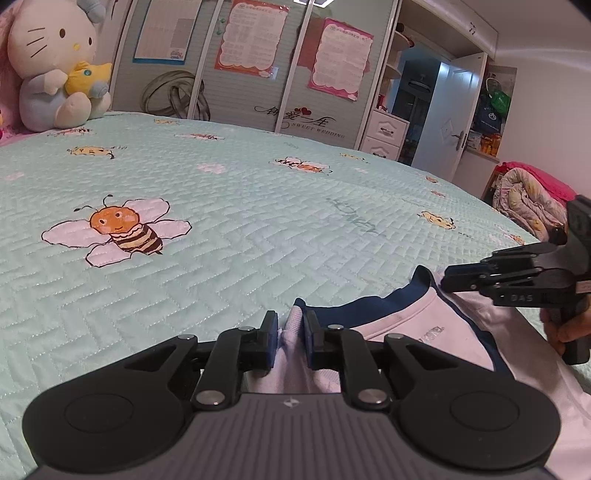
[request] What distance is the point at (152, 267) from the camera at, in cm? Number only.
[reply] 18.8
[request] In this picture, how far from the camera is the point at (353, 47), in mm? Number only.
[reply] 1689
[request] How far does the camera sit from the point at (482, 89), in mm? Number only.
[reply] 1944
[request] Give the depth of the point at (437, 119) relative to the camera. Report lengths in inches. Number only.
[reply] 101.3
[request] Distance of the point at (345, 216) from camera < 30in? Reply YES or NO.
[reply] YES
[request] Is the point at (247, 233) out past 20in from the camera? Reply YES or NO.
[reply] NO
